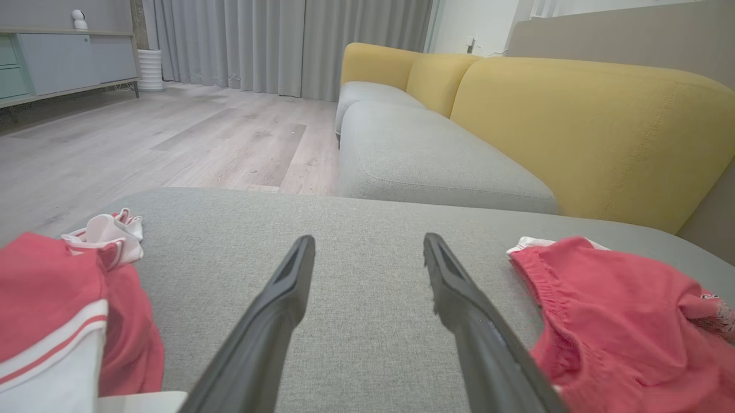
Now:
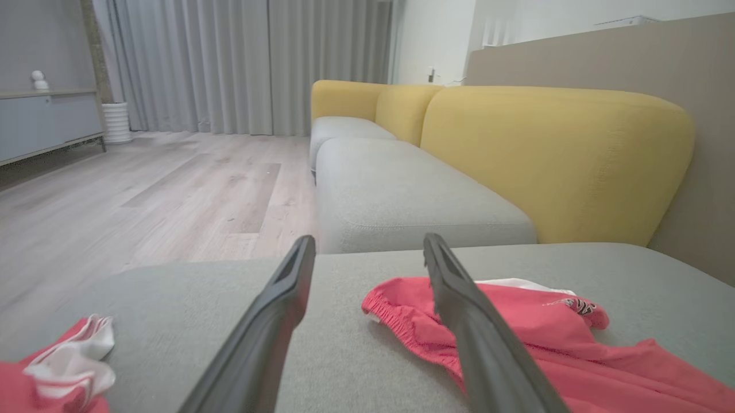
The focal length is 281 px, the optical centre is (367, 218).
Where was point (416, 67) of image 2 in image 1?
[456, 37]
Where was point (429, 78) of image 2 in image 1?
[468, 48]
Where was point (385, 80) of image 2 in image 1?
[421, 48]
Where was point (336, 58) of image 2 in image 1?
[373, 23]
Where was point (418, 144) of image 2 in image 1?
[448, 115]
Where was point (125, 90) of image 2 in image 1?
[160, 38]
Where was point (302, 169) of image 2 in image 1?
[327, 132]
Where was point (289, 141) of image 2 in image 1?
[316, 105]
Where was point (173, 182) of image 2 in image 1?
[201, 132]
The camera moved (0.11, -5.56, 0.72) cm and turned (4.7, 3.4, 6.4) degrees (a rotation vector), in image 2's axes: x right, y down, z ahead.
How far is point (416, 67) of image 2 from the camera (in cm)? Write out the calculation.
Same point in image 1: (456, 37)
Lens distortion: small
With the camera's turn undone = (456, 37) rotated by (-4.7, -3.4, -6.4) degrees = (416, 63)
Disparity in y = 63 - 67 = -4 px, too small to triangulate
Estimated depth: about 257.5 cm
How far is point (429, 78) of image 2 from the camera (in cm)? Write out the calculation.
Same point in image 1: (468, 48)
Lens distortion: small
With the camera's turn undone = (468, 48) rotated by (-4.7, -3.4, -6.4) degrees = (429, 72)
Disparity in y = 72 - 78 = -6 px, too small to triangulate
Estimated depth: about 229.1 cm
